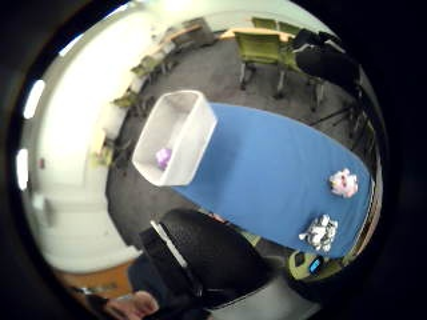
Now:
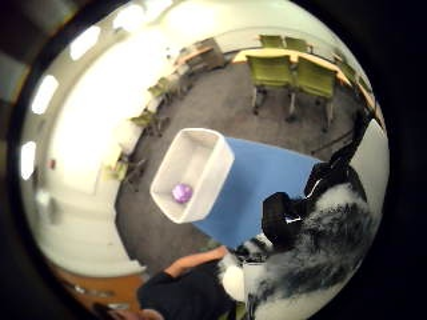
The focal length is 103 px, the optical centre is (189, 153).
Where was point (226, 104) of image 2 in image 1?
[212, 81]
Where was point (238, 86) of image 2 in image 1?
[225, 63]
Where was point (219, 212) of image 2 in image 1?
[204, 180]
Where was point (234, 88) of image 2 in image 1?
[221, 65]
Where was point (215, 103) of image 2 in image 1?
[201, 79]
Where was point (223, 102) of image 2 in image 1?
[209, 78]
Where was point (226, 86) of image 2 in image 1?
[213, 63]
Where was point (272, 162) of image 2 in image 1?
[258, 125]
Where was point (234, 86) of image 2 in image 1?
[221, 63]
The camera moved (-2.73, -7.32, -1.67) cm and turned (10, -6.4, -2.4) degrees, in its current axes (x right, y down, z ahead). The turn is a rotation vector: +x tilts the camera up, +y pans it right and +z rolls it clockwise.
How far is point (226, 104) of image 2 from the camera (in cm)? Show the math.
Match in image 1: (212, 81)
Lens distortion: too large to triangulate
Estimated depth ≈ 157.4 cm
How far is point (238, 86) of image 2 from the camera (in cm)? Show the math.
Match in image 1: (225, 63)
Lens distortion: too large to triangulate
Estimated depth ≈ 161.0 cm
